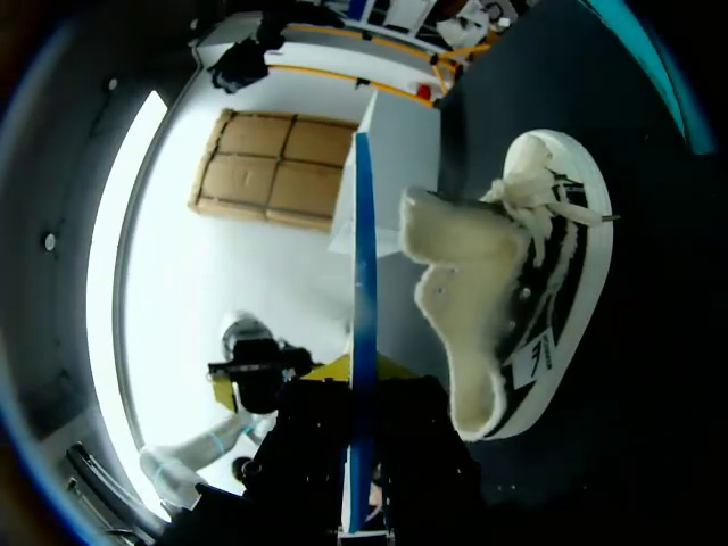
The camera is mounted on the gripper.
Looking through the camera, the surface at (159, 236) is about 1.31m away.
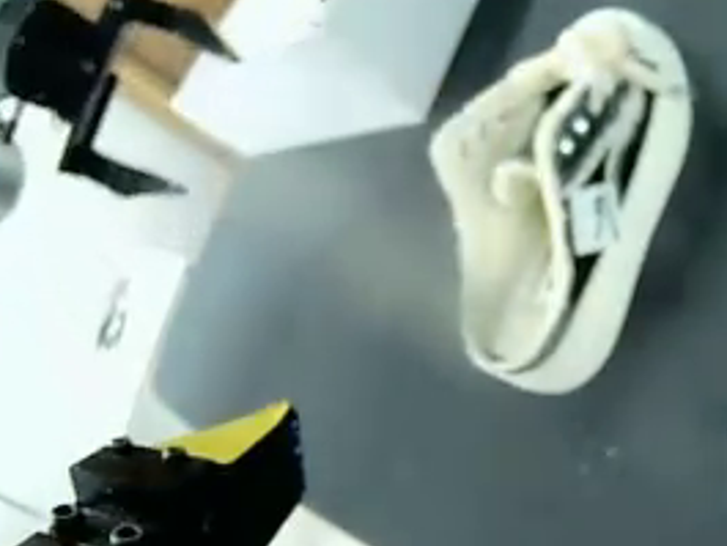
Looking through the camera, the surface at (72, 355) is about 1.46m away.
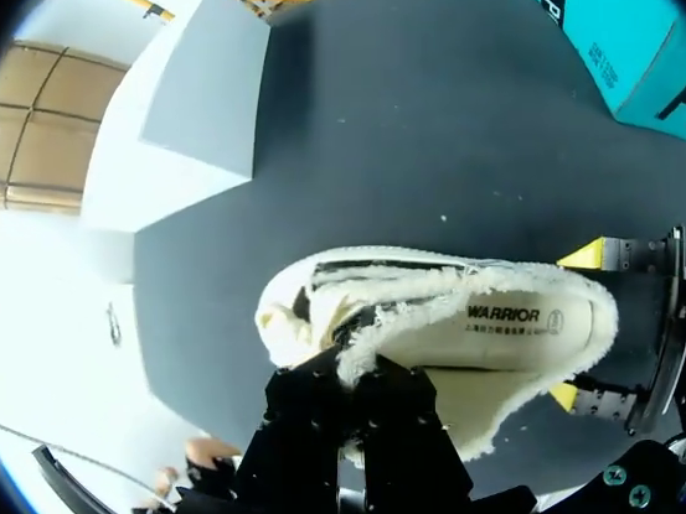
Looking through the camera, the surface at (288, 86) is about 0.26m away.
